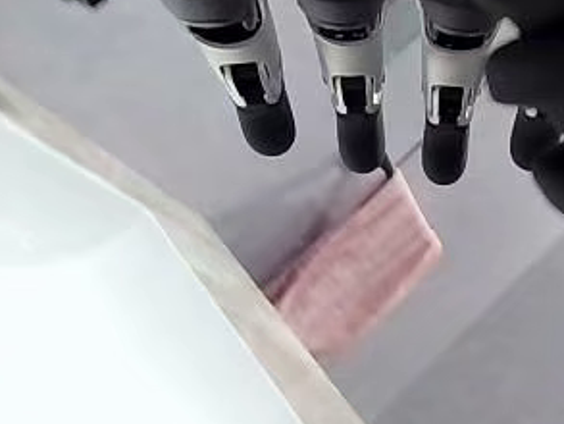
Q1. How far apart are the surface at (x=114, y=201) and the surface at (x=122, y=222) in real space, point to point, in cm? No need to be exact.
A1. 2 centimetres

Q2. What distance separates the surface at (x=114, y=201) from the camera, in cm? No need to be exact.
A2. 55 centimetres

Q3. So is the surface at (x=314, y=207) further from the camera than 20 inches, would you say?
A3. Yes

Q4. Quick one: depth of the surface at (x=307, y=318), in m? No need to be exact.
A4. 0.94 metres

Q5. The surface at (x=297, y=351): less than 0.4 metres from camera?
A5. No

